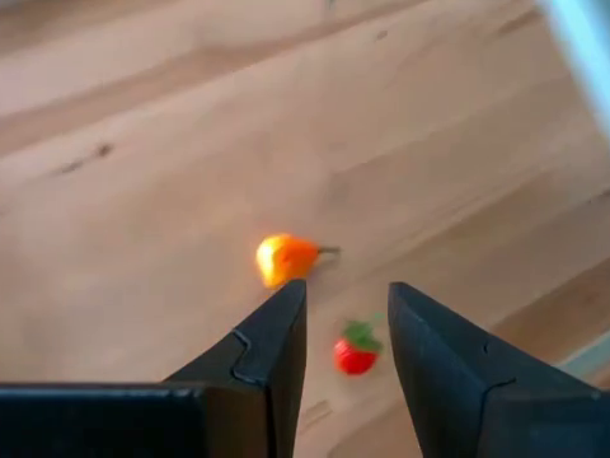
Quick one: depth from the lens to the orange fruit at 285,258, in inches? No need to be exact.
9 in
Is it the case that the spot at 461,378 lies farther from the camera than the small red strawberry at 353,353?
no
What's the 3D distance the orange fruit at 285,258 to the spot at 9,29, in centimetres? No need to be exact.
21 cm
